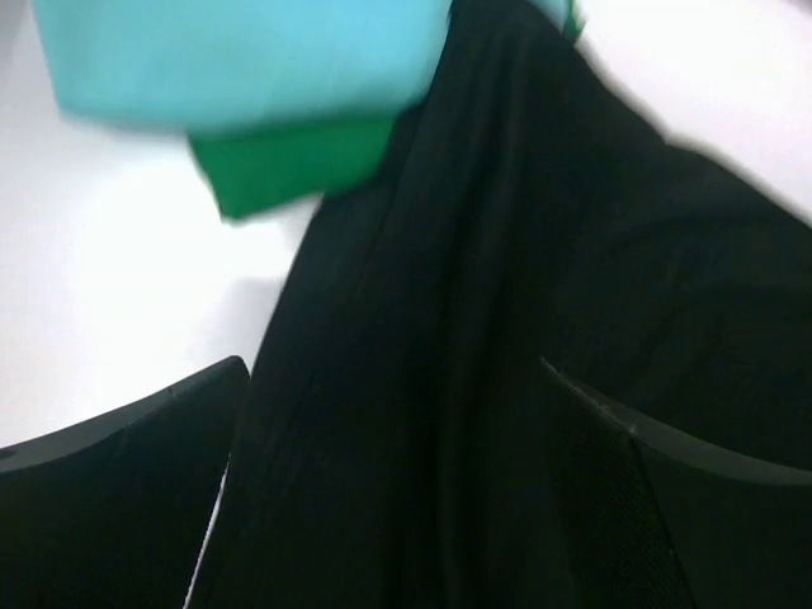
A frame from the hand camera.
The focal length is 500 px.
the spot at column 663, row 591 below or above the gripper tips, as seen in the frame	below
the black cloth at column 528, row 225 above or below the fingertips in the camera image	above
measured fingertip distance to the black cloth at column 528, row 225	6.8 in
